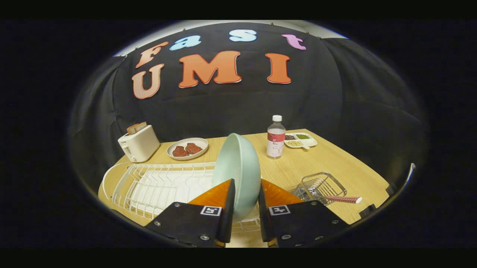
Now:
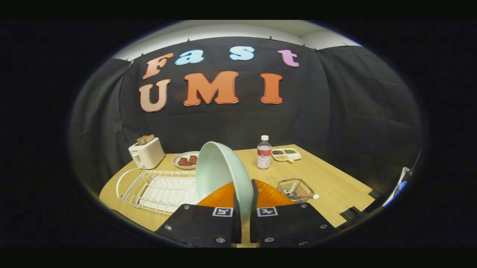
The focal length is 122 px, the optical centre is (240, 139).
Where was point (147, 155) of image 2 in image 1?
[137, 145]
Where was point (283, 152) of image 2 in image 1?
[295, 137]
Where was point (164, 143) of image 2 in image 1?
[158, 131]
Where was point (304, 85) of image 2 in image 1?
[313, 65]
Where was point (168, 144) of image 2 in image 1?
[164, 132]
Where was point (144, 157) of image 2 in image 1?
[134, 148]
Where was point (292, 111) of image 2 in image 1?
[302, 92]
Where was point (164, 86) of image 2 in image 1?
[158, 71]
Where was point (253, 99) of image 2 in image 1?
[258, 78]
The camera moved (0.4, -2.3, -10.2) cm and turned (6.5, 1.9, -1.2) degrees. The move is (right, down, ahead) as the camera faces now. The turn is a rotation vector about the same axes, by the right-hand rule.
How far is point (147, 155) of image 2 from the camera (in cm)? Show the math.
Match in image 1: (137, 145)
Lens distortion: too large to triangulate
Depth by eye: about 46.6 cm
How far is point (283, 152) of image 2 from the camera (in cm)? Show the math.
Match in image 1: (295, 137)
Lens distortion: small
Without the rotation = (295, 137) rotated by (-6.5, -1.9, 1.2) degrees = (290, 152)
Parallax in x = 290 - 283 = 7 px, too small to triangulate
Depth by eye: about 65.7 cm
